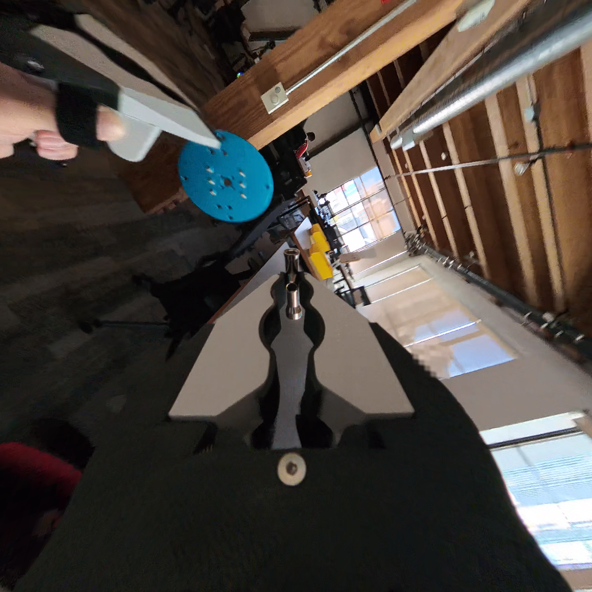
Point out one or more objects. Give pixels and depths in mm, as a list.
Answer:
- small silver metal sleeve (293, 289): 139 mm

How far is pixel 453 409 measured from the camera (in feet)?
0.214

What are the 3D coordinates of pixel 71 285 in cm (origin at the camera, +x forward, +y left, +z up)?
(108.4, 98.0, 4.8)

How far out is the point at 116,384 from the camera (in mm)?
1087

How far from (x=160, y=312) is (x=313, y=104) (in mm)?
1466

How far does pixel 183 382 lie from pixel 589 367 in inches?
196.31

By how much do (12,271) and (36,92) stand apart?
1181 mm

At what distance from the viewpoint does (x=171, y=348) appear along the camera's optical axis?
1240mm

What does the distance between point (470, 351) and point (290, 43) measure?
4980 millimetres

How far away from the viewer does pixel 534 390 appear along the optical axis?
3.293 m

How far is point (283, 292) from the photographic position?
125 millimetres

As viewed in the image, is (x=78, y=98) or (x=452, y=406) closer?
(x=452, y=406)

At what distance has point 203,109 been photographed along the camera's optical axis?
1374 mm

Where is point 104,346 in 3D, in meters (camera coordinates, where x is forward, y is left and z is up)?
(1.102, 0.852, -0.225)

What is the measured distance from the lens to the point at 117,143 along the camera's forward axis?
0.606 feet

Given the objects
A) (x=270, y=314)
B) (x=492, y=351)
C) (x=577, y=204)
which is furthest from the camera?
(x=492, y=351)

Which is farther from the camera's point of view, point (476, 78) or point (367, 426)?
point (476, 78)

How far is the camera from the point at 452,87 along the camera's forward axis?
345.0 centimetres
